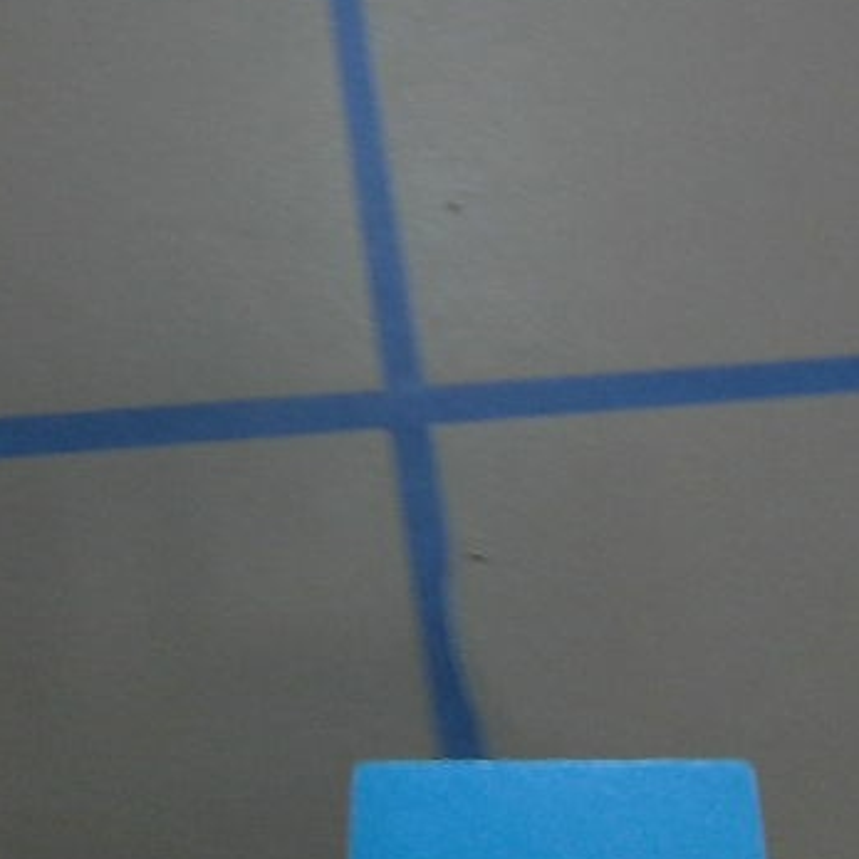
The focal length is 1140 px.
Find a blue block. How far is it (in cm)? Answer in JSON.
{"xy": [451, 837], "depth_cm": 14.1}
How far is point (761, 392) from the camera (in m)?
0.287
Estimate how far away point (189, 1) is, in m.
0.334
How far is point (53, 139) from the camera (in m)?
0.305
